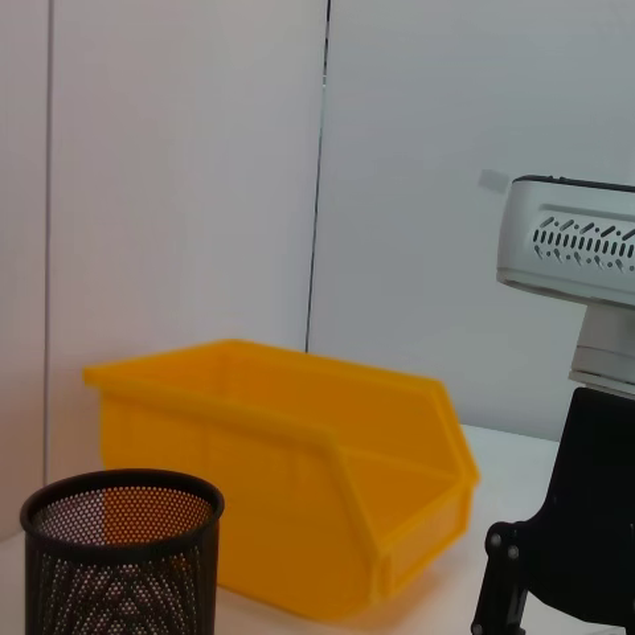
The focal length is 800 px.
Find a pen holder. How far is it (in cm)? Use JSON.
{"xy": [119, 556], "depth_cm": 31.5}
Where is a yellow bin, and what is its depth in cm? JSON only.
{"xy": [285, 476], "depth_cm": 44.6}
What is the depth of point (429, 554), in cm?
48.9
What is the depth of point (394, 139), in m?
0.87
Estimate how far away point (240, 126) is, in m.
0.73
